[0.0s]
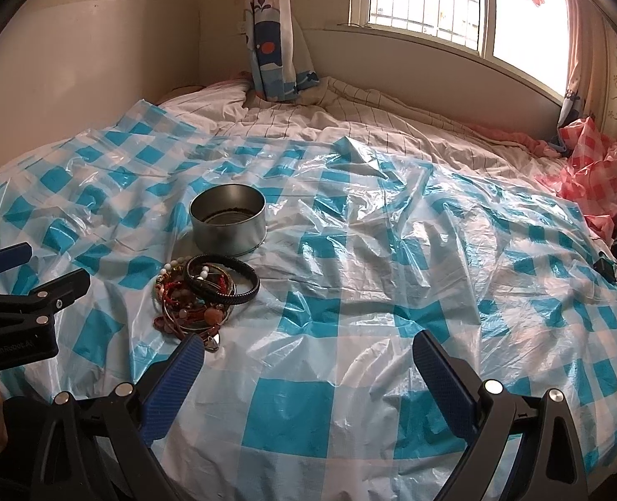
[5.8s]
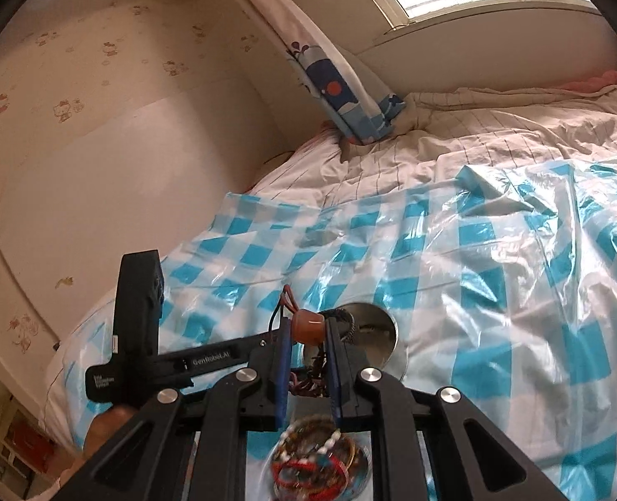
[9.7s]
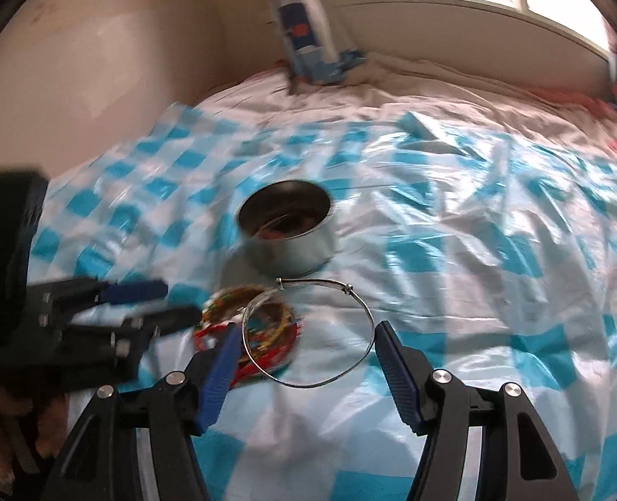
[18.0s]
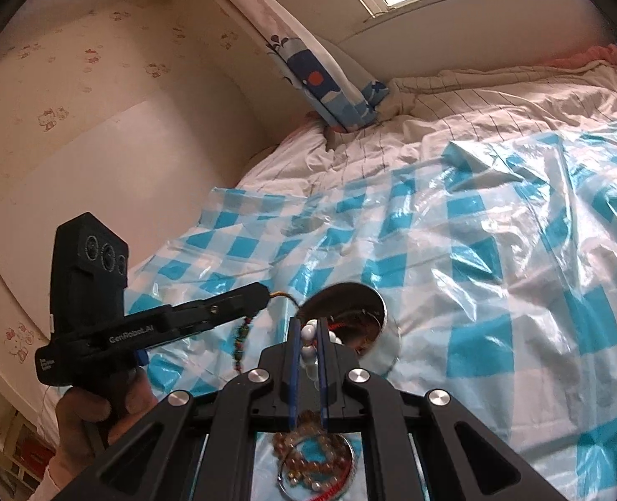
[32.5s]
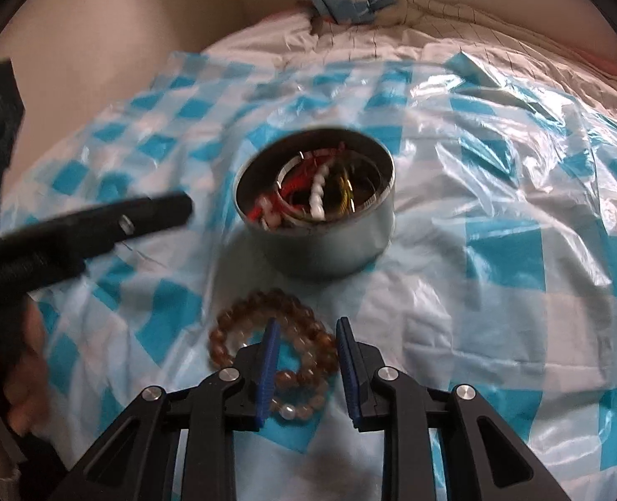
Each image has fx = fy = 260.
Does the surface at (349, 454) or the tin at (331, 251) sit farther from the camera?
tin at (331, 251)

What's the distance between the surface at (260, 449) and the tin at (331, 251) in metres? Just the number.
0.108

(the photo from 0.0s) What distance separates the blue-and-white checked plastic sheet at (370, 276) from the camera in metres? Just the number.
0.279

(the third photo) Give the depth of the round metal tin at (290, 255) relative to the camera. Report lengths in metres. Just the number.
0.223

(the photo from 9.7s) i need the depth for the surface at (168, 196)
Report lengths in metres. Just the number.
0.416

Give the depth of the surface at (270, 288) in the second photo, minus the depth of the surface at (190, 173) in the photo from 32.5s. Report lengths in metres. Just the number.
0.201

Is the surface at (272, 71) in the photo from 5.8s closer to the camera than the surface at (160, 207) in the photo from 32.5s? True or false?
False

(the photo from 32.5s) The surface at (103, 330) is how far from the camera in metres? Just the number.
0.167

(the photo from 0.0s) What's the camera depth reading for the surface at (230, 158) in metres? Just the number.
0.551

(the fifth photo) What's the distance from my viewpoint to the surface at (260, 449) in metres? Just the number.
0.094

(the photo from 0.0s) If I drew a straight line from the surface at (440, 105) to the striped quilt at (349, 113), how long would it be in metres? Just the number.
0.446

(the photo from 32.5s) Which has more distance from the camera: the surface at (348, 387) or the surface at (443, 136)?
surface at (443, 136)

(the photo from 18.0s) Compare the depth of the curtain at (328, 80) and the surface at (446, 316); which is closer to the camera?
surface at (446, 316)

